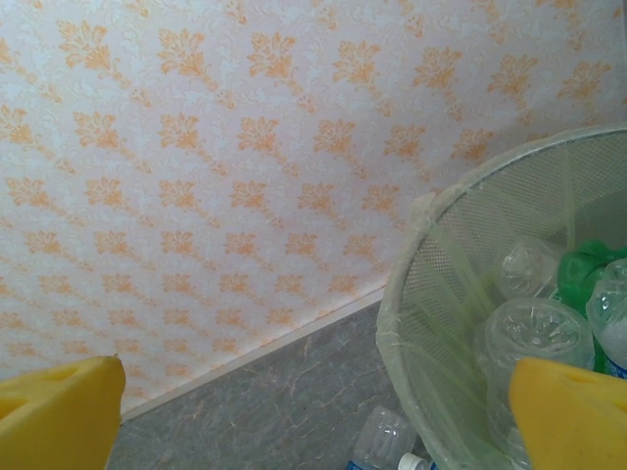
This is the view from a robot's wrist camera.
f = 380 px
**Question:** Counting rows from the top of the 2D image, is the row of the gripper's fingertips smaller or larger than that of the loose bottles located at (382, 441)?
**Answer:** The row number is smaller for the gripper's fingertips.

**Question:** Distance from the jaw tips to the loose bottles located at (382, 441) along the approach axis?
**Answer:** The loose bottles located at (382, 441): 0.233 m.

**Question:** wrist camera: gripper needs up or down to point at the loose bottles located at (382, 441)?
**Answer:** Should be down.

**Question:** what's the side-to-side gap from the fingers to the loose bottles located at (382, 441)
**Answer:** 0.078 m right, approximately.

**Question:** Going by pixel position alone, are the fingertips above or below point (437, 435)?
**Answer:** In the image, the fingertips are above point (437, 435).

